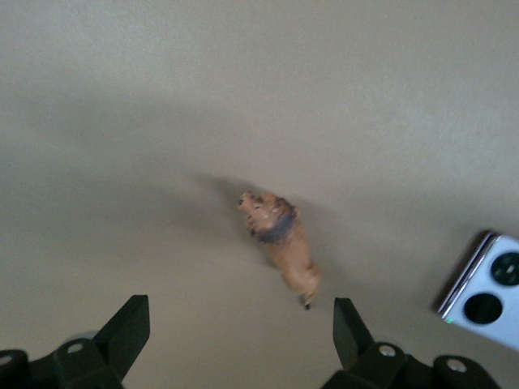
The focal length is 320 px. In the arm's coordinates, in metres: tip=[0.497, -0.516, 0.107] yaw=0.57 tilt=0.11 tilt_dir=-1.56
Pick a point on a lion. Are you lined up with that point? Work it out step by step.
Lion: pixel (272, 220)
Where the gripper would land: (257, 246)
Error right in the image ≈ 0.015 m
Error up in the image ≈ 0.042 m
Image right, in the arm's axes = (cos(yaw), sin(yaw)) = (cos(0.57), sin(0.57)) = (0.842, 0.540)
Image up, in the arm's axes = (-sin(yaw), cos(yaw)) = (-0.540, 0.842)
Move = error right × image right + error up × image up = 0.015 × (0.842, 0.540) + 0.042 × (-0.540, 0.842) = (-0.010, 0.043) m
Target = tip + move = (0.497, -0.516) + (-0.010, 0.043) = (0.487, -0.473) m
Distance to move = √((-0.010)² + 0.043²) = 0.044 m
Lined up (within 0.02 m)? 0.044 ≥ 0.02, so no
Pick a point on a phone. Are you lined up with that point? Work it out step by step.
Phone: pixel (480, 303)
Where the gripper would land: (257, 246)
Error right in the image ≈ 0.187 m
Error up in the image ≈ -0.049 m
Image right, in the arm's axes = (cos(yaw), sin(yaw)) = (cos(0.57), sin(0.57)) = (0.842, 0.540)
Image up, in the arm's axes = (-sin(yaw), cos(yaw)) = (-0.540, 0.842)
Move = error right × image right + error up × image up = 0.187 × (0.842, 0.540) + (-0.049) × (-0.540, 0.842) = (0.184, 0.060) m
Target = tip + move = (0.497, -0.516) + (0.184, 0.060) = (0.681, -0.456) m
Distance to move = √(0.184² + 0.060²) = 0.194 m
Lined up (within 0.02 m)? 0.194 ≥ 0.02, so no
